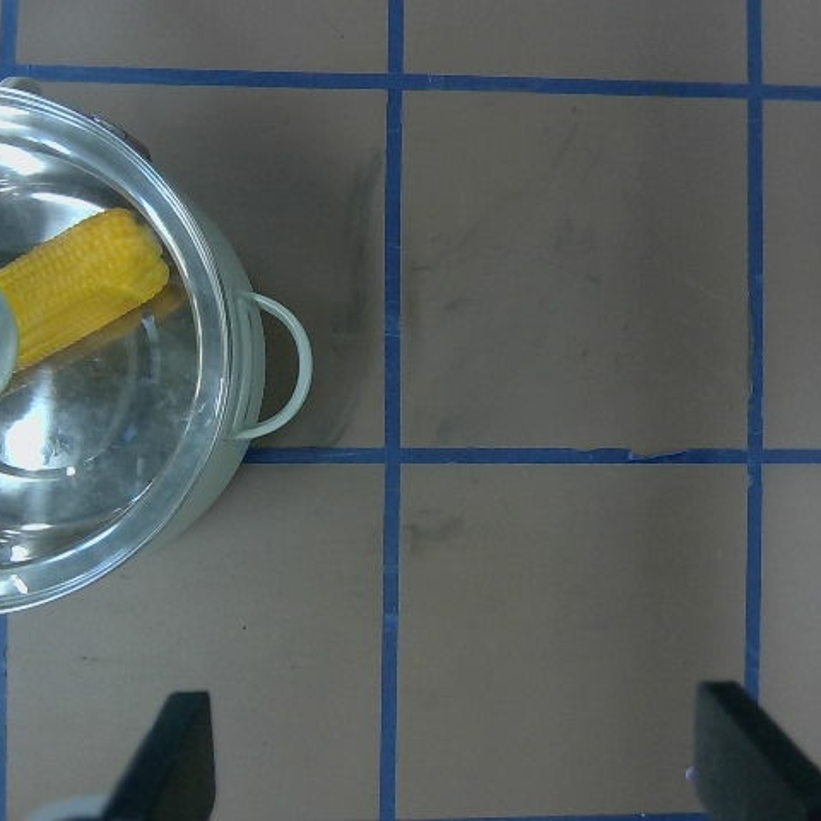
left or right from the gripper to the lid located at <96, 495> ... left
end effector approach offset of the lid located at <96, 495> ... 27.0 cm
